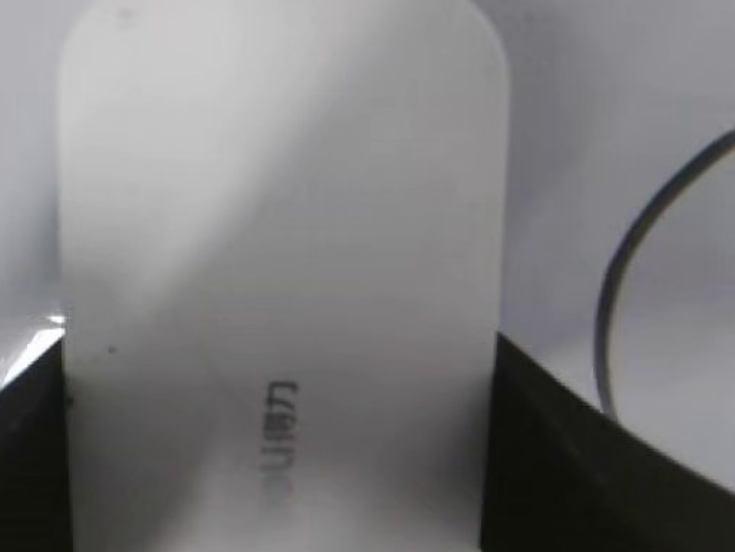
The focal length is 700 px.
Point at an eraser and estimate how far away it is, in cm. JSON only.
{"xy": [280, 224], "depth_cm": 9.8}
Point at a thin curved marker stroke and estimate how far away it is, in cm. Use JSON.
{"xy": [612, 280], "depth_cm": 14.7}
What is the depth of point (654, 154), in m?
0.143
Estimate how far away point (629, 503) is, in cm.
7.0
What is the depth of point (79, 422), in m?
0.099
